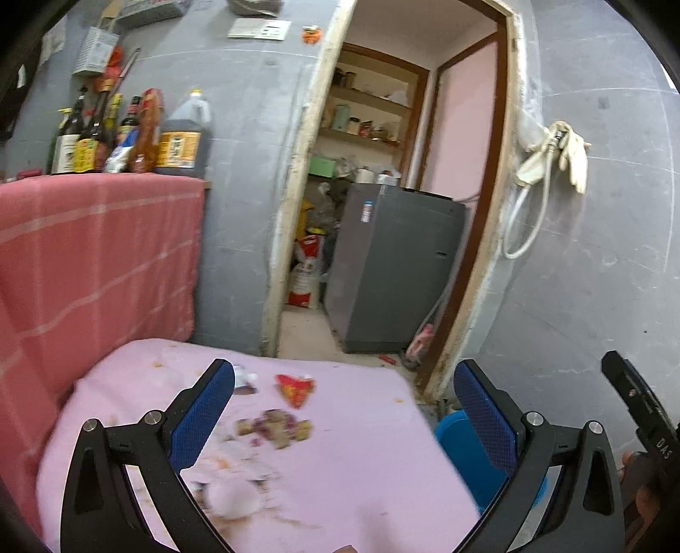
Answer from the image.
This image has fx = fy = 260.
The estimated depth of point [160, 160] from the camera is 18.6 inches.
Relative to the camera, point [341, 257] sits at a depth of 56.7 inches.
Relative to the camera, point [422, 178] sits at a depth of 68.4 inches.
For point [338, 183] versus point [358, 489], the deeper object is point [338, 183].
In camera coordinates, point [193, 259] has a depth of 22.5 inches.
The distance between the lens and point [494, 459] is 2.4 inches.
